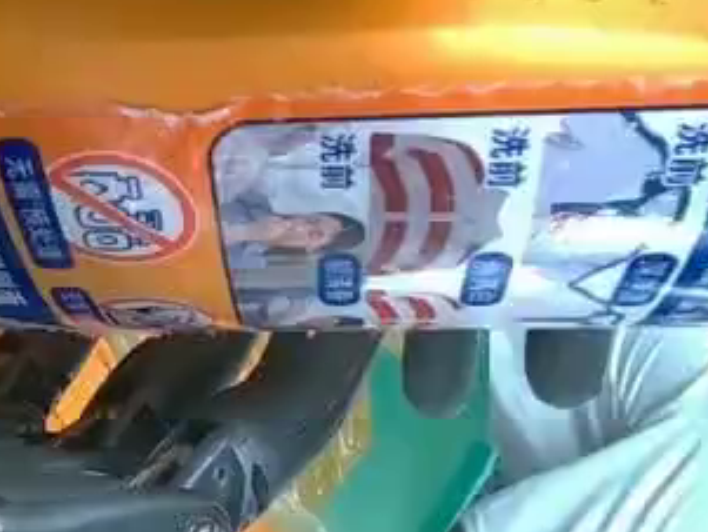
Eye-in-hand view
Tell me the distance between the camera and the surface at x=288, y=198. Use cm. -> The camera is separated from the surface at x=288, y=198 by 10.7 cm.
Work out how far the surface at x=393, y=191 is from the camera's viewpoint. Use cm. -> The range from the camera to the surface at x=393, y=191 is 10.7 cm.
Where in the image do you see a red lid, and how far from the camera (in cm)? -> This photo doesn't show any red lid.
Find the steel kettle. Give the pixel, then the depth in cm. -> This photo doesn't show any steel kettle.
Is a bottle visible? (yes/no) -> yes
